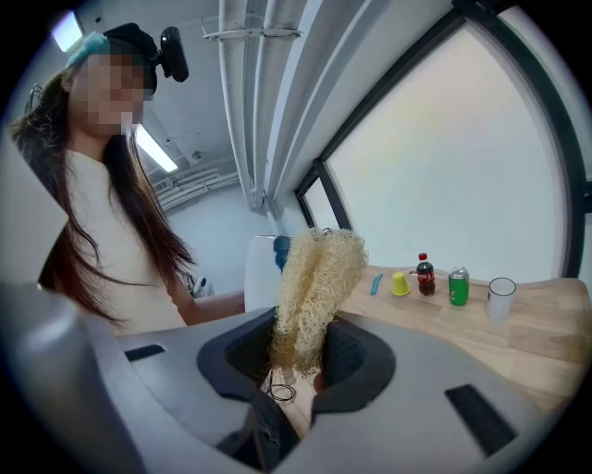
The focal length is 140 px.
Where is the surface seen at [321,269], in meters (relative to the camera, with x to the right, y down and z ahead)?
(0.016, 0.020, 0.088)

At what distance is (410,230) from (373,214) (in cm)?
34.1

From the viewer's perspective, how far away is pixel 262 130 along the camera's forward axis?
0.97 meters

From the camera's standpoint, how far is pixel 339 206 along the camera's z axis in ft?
4.57

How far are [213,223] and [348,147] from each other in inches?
111.42

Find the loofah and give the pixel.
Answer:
(310, 293)

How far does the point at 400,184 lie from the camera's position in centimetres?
75.7

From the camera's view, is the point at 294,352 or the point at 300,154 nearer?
the point at 294,352

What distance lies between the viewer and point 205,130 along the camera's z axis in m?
1.61

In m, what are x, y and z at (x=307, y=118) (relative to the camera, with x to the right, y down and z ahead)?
(0.076, -0.880, 0.836)

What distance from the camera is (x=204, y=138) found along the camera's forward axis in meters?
1.75

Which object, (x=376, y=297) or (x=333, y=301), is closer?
(x=333, y=301)

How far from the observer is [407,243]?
86.0 centimetres

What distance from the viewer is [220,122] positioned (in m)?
1.60

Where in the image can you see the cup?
(264, 268)

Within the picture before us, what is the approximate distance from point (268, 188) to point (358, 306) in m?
2.21

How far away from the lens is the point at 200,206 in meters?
2.66

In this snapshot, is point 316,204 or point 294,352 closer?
point 294,352

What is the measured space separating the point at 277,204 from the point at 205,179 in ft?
5.37
